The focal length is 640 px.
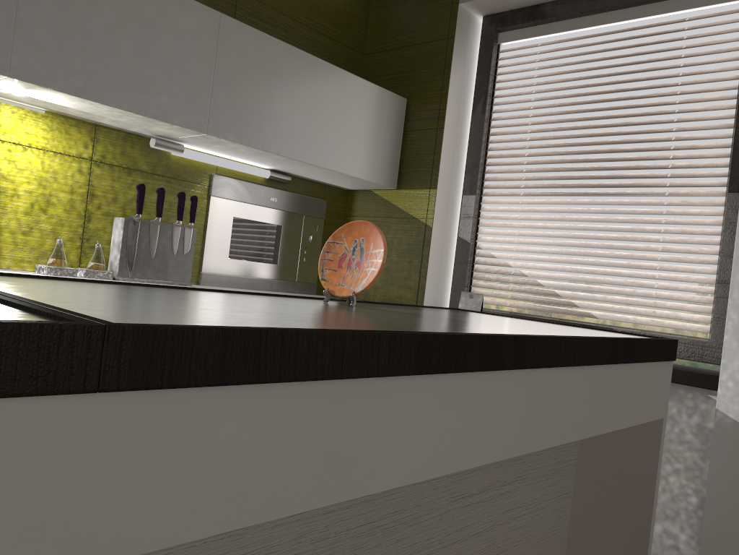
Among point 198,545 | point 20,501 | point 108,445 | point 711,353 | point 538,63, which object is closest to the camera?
point 20,501

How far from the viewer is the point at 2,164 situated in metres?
2.08

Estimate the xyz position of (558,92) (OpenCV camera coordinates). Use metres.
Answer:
(3.46, -3.37, 11.69)

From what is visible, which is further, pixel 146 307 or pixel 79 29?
pixel 79 29

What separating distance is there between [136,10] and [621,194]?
6.17ft

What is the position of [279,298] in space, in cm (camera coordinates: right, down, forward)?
(-19, 4, 139)

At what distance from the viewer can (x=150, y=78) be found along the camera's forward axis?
2.08 m

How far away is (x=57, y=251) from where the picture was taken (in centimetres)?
211

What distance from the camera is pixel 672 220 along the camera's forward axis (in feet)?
7.90

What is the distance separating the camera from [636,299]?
2.48 meters

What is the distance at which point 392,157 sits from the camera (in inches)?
118

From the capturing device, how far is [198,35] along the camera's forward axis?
2192 millimetres

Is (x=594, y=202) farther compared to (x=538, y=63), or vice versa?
(x=538, y=63)

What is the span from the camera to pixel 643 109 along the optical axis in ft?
39.2

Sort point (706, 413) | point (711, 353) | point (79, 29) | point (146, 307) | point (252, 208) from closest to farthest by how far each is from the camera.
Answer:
point (146, 307), point (79, 29), point (706, 413), point (711, 353), point (252, 208)

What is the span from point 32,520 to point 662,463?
2.16 m

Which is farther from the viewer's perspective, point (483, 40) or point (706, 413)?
point (483, 40)

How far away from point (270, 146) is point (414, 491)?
164 centimetres

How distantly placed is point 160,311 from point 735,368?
1847mm

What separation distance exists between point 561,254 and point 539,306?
0.80 ft

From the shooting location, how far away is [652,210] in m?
2.46

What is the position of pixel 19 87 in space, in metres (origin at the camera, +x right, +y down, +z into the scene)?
(-1.02, -0.56, 1.87)

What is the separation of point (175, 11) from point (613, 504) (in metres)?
2.00
